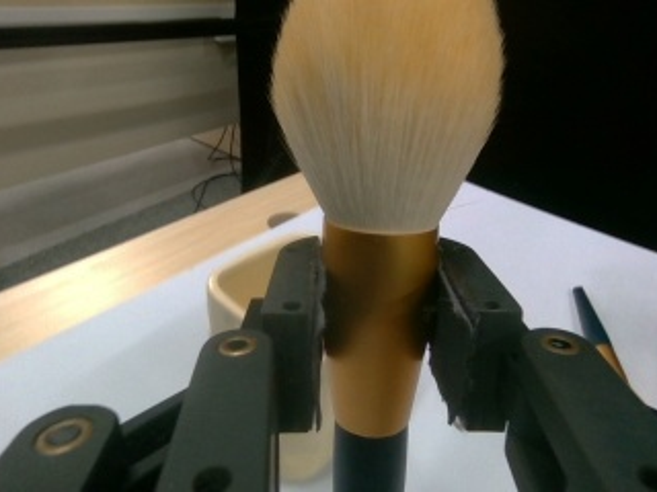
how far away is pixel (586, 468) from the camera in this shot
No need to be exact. 46 mm.
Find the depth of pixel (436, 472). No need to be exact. 267 mm.
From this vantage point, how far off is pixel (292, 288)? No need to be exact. 81 mm.
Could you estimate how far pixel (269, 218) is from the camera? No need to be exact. 526 mm.
